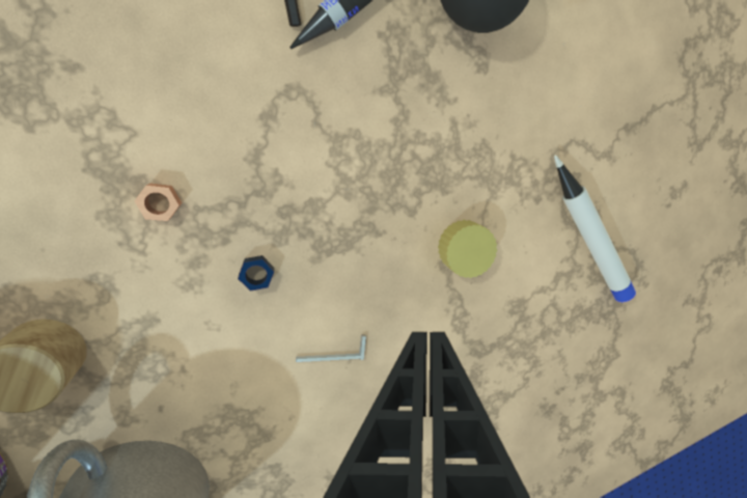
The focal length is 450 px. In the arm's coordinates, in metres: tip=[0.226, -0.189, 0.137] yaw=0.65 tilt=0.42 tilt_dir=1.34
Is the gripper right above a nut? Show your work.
Nut: at (252, 282)
Spot straight below the gripper: (346, 225)
Error right in the picture ≈ -0.062 m
Error up in the picture ≈ -0.032 m
Picture right, in the arm's axes = (cos(yaw), sin(yaw)) = (cos(0.65), sin(0.65)) = (0.796, 0.605)
Picture up, in the arm's axes = (-sin(yaw), cos(yaw)) = (-0.605, 0.796)
Move = error right × picture right + error up × picture up = -0.062 × (0.796, 0.605) + (-0.032) × (-0.605, 0.796) = (-0.030, -0.063) m
New position = tip + move = (0.226, -0.189) + (-0.030, -0.063) = (0.196, -0.252) m
Distance to move = √((-0.030)² + (-0.063)²) = 0.070 m
Lined up (within 0.02 m)? 0.070 ≥ 0.02, so no
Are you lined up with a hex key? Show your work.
Hex key: at (337, 357)
Spot straight below the gripper: (346, 225)
Error right in the picture ≈ -0.012 m
Error up in the picture ≈ -0.095 m
Picture right, in the arm's axes = (cos(yaw), sin(yaw)) = (cos(0.65), sin(0.65)) = (0.796, 0.605)
Picture up, in the arm's axes = (-sin(yaw), cos(yaw)) = (-0.605, 0.796)
Move = error right × picture right + error up × picture up = -0.012 × (0.796, 0.605) + (-0.095) × (-0.605, 0.796) = (0.048, -0.083) m
New position = tip + move = (0.226, -0.189) + (0.048, -0.083) = (0.274, -0.272) m
Distance to move = √(0.048² + (-0.083)²) = 0.096 m
Lined up (within 0.02 m)? 0.096 ≥ 0.02, so no
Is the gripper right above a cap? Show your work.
Cap: at (467, 248)
Spot straight below the gripper: (346, 225)
Error right in the picture ≈ 0.080 m
Error up in the picture ≈ -0.018 m
Picture right, in the arm's axes = (cos(yaw), sin(yaw)) = (cos(0.65), sin(0.65)) = (0.796, 0.605)
Picture up, in the arm's axes = (-sin(yaw), cos(yaw)) = (-0.605, 0.796)
Move = error right × picture right + error up × picture up = 0.080 × (0.796, 0.605) + (-0.018) × (-0.605, 0.796) = (0.075, 0.034) m
New position = tip + move = (0.226, -0.189) + (0.075, 0.034) = (0.301, -0.155) m
Distance to move = √(0.075² + 0.034²) = 0.082 m
Lined up (within 0.02 m)? 0.082 ≥ 0.02, so no
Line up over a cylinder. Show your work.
Cylinder: at (31, 365)
Spot straight below the gripper: (346, 225)
Error right in the picture ≈ -0.172 m
Error up in the picture ≈ -0.055 m
Picture right, in the arm's axes = (cos(yaw), sin(yaw)) = (cos(0.65), sin(0.65)) = (0.796, 0.605)
Picture up, in the arm's axes = (-sin(yaw), cos(yaw)) = (-0.605, 0.796)
Move = error right × picture right + error up × picture up = -0.172 × (0.796, 0.605) + (-0.055) × (-0.605, 0.796) = (-0.104, -0.148) m
New position = tip + move = (0.226, -0.189) + (-0.104, -0.148) = (0.122, -0.337) m
Distance to move = √((-0.104)² + (-0.148)²) = 0.181 m
Lined up before the move (within 0.02 m)? 0.181 ≥ 0.02, so no
